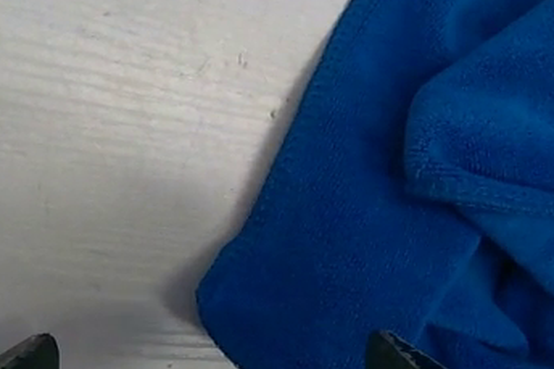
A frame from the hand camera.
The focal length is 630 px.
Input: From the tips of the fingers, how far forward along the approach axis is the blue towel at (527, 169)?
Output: 5.1 cm forward.
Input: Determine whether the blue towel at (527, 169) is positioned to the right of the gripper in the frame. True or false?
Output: true
